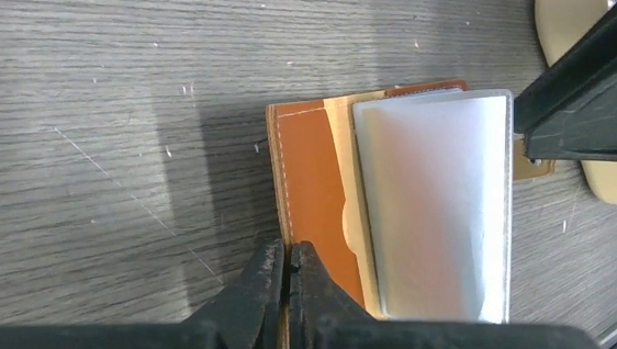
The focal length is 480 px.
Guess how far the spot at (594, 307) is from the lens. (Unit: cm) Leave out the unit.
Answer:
36.2
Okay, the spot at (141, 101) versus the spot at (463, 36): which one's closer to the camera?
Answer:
spot at (141, 101)
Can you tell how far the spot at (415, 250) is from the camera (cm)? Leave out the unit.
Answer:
16.9
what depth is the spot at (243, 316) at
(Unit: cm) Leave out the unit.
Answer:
8.4
